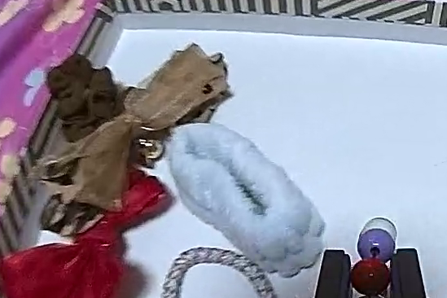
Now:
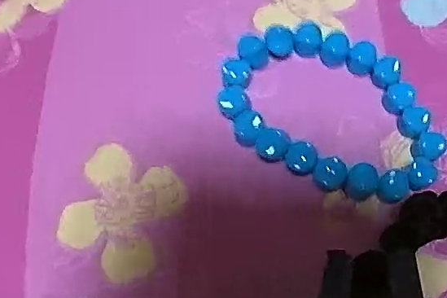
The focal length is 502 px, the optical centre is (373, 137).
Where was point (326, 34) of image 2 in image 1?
out of view
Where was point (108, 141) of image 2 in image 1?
out of view
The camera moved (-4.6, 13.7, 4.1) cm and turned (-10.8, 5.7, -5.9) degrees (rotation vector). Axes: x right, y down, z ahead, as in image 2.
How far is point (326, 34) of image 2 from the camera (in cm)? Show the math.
In image 1: out of view, so can't triangulate
Estimated depth ≈ 16.5 cm
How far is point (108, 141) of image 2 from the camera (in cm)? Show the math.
In image 1: out of view, so can't triangulate
Estimated depth ≈ 13.8 cm
